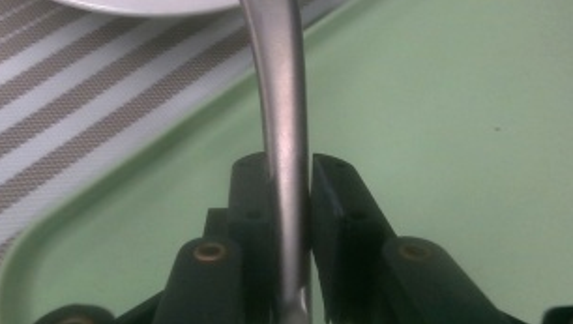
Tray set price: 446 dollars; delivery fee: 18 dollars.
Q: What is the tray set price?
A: 446 dollars
Q: For this image, determine the depth of the metal cutlery handle at (278,115).
A: 9.9 centimeters.
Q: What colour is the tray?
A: The tray is light green.
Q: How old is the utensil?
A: Can't tell from the photo.
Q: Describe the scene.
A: A dark gripper is positioned around a metal utensil handle above a light green tray. A striped woven mat lies to the upper left, with the edge of a white dish at the top.
